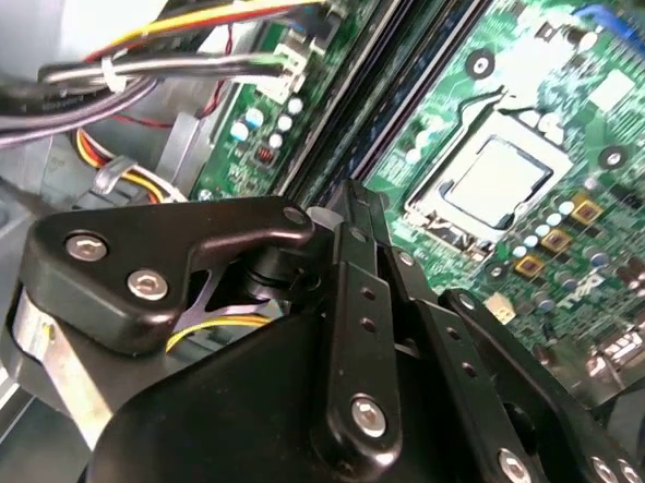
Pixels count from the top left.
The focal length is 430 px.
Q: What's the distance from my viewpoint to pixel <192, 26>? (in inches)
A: About 4.9 in
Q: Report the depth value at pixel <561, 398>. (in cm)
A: About 9.8 cm
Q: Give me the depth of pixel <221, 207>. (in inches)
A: About 4.1 in
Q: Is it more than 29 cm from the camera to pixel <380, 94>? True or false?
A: False
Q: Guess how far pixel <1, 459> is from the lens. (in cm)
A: About 18.3 cm
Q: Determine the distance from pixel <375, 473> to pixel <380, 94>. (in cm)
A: About 15.0 cm
